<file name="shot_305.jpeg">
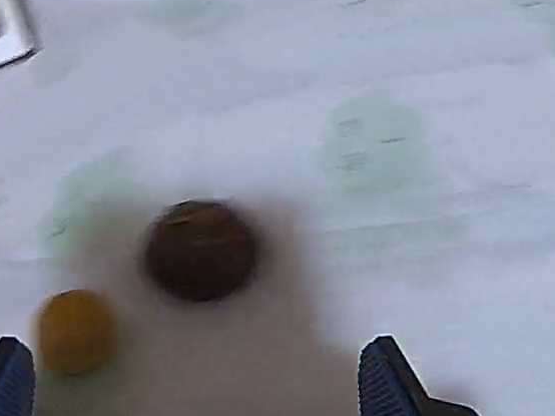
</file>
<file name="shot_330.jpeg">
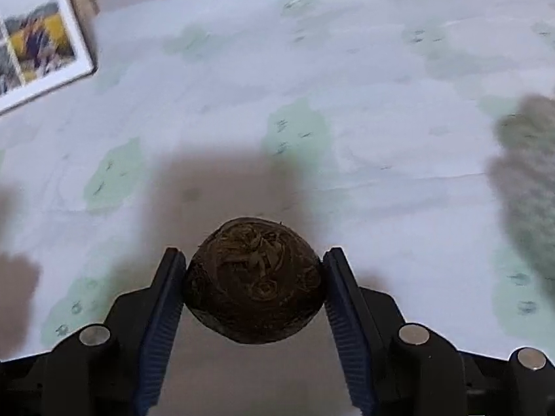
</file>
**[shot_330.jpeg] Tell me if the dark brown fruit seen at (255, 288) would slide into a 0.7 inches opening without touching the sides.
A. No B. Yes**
A

